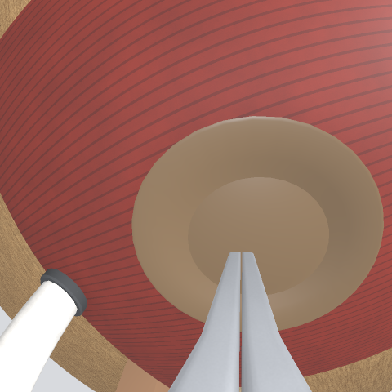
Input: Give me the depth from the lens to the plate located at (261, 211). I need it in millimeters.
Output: Approximately 198 millimeters.
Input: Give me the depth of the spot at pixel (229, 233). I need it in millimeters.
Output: Approximately 214 millimeters.
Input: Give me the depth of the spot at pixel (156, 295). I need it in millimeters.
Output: Approximately 276 millimeters.
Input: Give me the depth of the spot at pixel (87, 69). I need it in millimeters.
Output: Approximately 187 millimeters.
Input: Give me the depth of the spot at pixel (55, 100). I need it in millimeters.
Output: Approximately 206 millimeters.
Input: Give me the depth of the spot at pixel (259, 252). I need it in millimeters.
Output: Approximately 215 millimeters.
